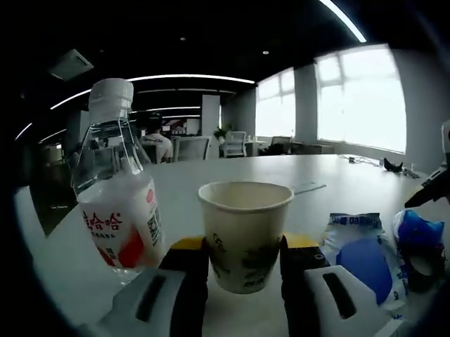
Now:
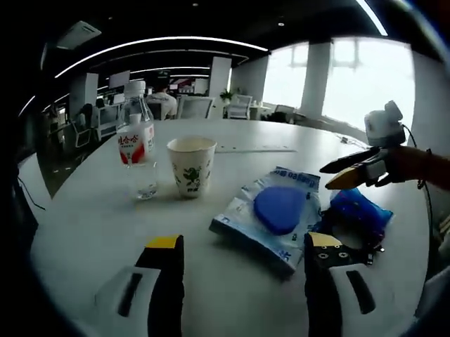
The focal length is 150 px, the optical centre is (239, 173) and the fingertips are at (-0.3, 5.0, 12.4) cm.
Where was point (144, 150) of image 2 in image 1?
[143, 242]
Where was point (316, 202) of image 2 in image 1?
[389, 244]
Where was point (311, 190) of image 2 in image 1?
[379, 232]
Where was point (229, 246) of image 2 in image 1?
out of view
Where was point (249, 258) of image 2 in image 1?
out of view
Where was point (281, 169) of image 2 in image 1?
[339, 216]
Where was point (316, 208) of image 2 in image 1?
[393, 252]
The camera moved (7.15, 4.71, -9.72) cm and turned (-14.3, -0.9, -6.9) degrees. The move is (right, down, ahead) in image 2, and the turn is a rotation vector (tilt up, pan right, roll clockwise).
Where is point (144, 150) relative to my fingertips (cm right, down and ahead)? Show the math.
In image 1: (143, 242)
Lens distortion: too large to triangulate
Depth by eye ≈ 16.9 cm
Right of the camera ≈ -12.8 cm
Down from the camera ≈ -3.1 cm
From the fingertips = (right, down, depth) - fingertips = (-12.8, -3.1, 16.9) - (-0.3, 5.0, 12.4) = (-12.5, -8.1, 4.5) cm
Between the fingers? no
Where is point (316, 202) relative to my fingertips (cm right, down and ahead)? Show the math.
In image 1: (389, 244)
Lens distortion: too large to triangulate
Depth by eye ≈ 22.4 cm
Right of the camera ≈ 12.8 cm
Down from the camera ≈ 4.9 cm
From the fingertips = (right, down, depth) - fingertips = (12.8, 4.9, 22.4) - (-0.3, 5.0, 12.4) = (13.1, -0.1, 10.0) cm
Between the fingers? no
